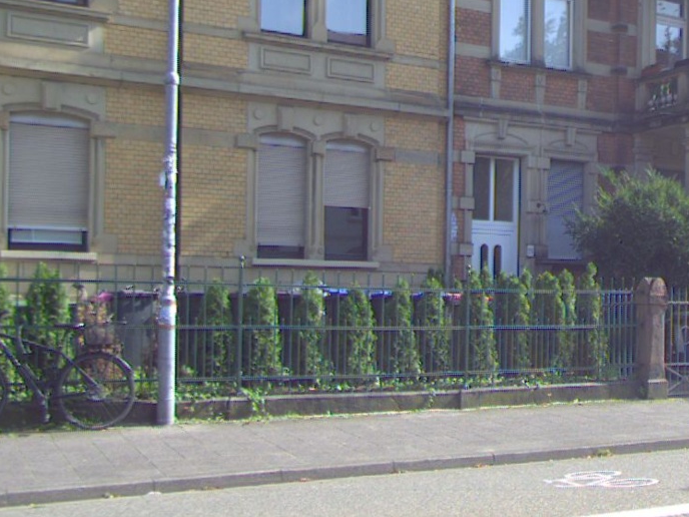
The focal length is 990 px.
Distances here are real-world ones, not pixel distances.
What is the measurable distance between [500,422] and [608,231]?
7.19 m

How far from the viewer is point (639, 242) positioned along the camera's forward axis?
52.2ft

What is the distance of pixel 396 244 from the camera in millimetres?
17935

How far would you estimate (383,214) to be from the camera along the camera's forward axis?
17.8 m

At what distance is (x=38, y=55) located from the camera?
51.6 feet

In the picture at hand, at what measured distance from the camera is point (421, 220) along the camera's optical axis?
713 inches

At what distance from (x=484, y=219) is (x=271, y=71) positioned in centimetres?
499

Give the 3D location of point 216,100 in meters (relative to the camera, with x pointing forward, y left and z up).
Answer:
(16.72, 2.02, 2.47)

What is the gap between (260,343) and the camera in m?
11.2

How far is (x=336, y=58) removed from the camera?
17.6m

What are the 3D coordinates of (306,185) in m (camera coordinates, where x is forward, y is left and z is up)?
(17.29, 0.59, 1.20)

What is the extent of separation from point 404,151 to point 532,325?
589cm

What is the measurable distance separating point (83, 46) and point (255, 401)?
7679 mm

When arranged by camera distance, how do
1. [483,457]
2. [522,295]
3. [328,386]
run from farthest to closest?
[522,295] → [328,386] → [483,457]

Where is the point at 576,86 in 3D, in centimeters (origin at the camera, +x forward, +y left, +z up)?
(1955, -469, 335)

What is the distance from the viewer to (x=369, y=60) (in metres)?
17.8

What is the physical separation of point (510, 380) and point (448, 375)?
0.79 meters

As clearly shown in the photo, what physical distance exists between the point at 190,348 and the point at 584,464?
4.68 m

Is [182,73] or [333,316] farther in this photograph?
[182,73]

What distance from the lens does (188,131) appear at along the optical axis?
54.3ft

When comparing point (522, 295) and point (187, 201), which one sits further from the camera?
point (187, 201)

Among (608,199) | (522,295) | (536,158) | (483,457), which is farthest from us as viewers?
(536,158)
